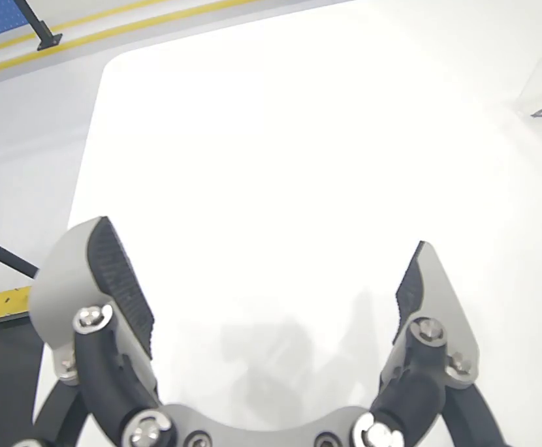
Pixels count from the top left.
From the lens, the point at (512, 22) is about 12.7 inches away.
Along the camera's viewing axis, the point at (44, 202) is 43.2 inches out.
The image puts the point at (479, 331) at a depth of 6.7 inches.
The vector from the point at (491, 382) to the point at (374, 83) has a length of 9.8 inches.
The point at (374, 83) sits 11.4 inches from the camera.
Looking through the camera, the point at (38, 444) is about 2.4 inches away.
